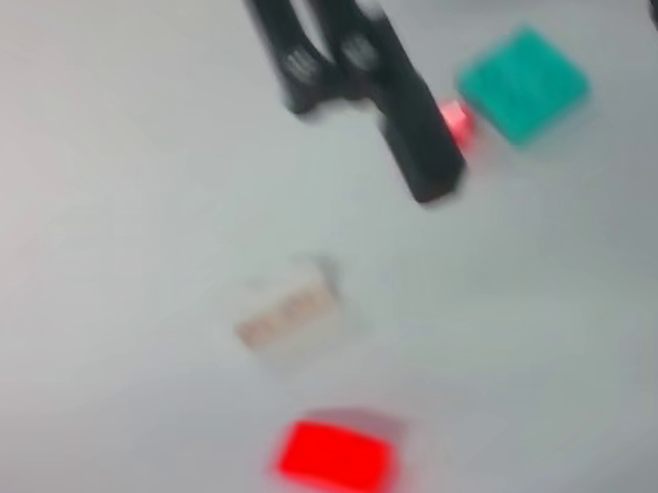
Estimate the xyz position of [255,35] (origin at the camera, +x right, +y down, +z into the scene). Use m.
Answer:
(-0.025, -0.074, 0.374)

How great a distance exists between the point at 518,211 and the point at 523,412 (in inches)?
2.58

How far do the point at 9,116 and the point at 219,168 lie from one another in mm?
80

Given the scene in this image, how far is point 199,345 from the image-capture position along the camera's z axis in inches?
12.66

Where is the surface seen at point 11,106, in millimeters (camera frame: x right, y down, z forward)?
(-110, -48, 379)

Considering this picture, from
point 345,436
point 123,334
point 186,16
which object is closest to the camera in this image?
point 345,436

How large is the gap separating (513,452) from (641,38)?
0.485 feet

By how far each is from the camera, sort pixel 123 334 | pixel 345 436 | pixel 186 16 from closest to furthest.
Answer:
pixel 345 436 → pixel 123 334 → pixel 186 16

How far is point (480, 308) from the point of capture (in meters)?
0.31

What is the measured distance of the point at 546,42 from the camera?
34.4cm

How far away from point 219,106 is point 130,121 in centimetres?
3.1

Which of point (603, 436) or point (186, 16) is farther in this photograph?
point (186, 16)

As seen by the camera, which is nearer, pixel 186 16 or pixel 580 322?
pixel 580 322

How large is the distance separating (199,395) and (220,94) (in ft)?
0.36

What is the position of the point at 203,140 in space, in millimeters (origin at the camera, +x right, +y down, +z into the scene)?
(-42, -35, 357)

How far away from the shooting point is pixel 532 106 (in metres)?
0.33

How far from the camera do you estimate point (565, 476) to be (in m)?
0.28

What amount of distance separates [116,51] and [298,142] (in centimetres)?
8.0

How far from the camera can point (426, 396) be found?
301mm

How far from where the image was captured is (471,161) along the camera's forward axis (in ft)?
1.10

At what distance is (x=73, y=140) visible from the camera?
1.204 feet

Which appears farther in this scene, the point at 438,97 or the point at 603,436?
the point at 438,97

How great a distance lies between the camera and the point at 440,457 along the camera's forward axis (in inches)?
11.49
